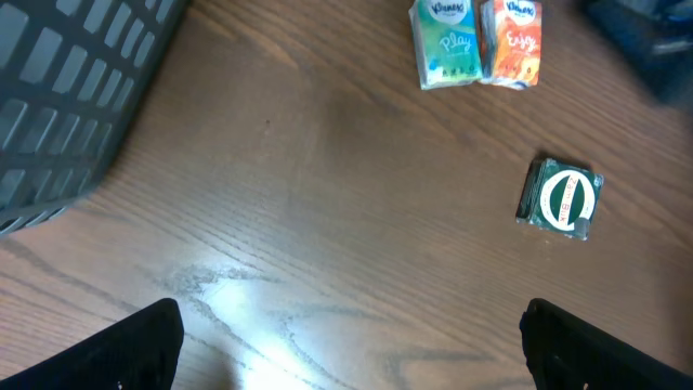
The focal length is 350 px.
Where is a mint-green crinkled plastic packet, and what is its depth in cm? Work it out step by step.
Position in the image: (446, 43)
Endpoints: (415, 46), (476, 37)
Apparent span = sqrt((476 - 415)^2 + (46 - 37)^2) = 62 px
Physical span ≈ 5.3 cm
Depth = focal length * physical span / apparent span = 350 * 5.3 / 62 = 29.9 cm
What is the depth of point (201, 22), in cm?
30.6
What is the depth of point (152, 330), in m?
0.08
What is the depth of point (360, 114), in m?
0.32
